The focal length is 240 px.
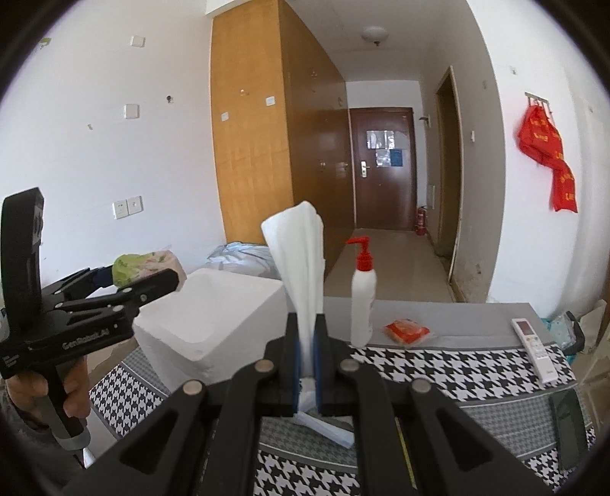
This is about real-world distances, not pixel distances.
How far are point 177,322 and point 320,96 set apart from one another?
2254mm

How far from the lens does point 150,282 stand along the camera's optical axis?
0.14 meters

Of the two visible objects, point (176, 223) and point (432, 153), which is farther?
point (432, 153)

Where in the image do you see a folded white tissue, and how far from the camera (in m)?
(300,260), 0.138 m

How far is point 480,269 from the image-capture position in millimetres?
1241

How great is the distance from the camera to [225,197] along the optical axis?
5.210ft

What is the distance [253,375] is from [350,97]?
408.7cm

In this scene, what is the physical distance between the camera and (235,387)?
0.06m

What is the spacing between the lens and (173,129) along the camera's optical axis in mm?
1099

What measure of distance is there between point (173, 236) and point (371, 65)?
321.9 centimetres

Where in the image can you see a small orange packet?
(406,331)

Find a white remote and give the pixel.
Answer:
(534, 349)

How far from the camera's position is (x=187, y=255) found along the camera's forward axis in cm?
135.9

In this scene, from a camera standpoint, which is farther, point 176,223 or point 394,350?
point 176,223

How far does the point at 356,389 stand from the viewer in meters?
0.07

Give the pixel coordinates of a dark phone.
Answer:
(568, 431)

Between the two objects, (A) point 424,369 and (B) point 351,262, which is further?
(B) point 351,262

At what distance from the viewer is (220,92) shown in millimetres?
1271

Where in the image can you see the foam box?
[206, 320]

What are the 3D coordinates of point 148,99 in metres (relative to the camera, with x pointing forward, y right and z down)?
(0.860, -0.887, -0.904)

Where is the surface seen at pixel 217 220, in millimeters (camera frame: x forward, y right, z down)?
(1616, -644, -288)

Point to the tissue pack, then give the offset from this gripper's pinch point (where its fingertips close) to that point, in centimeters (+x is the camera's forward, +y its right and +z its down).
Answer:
[146,263], offset (4.5, -14.2, -3.3)

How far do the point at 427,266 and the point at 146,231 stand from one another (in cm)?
254.8
